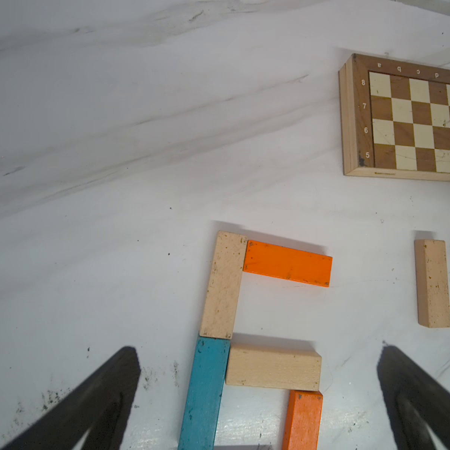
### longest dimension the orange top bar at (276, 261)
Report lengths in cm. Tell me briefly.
It measures roughly 8.7 centimetres.

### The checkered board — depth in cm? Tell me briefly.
Somewhere near 28.6 centimetres.

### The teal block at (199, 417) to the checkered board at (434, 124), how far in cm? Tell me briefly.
Somewhere around 36.6 centimetres.

